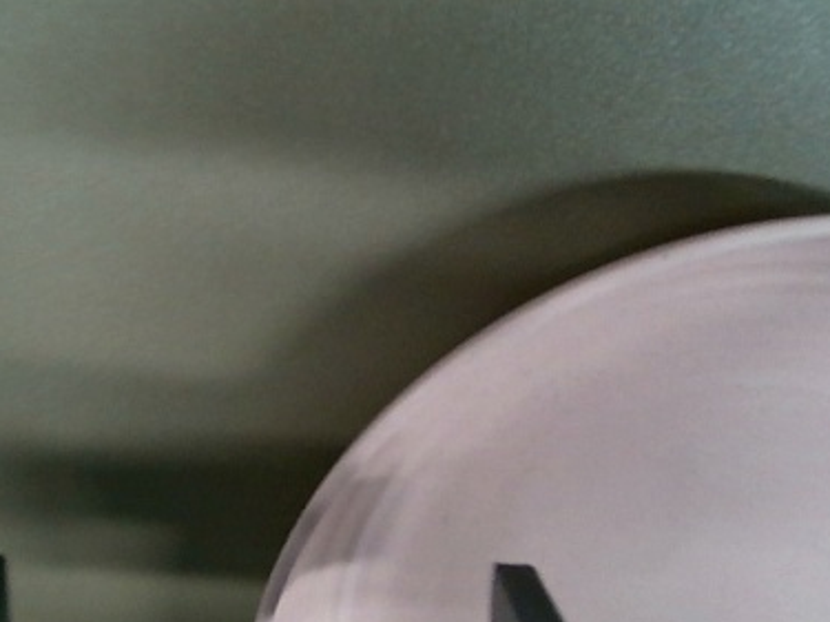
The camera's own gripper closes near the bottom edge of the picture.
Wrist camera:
> what's the in-plane offset to the pink plate seen at <740, 503> from the tool tip's line
[m]
0.10 right; 0.02 up
> Find the distance between the pink plate seen at <740, 503> and the camera. [m] Leave out the unit.
0.18
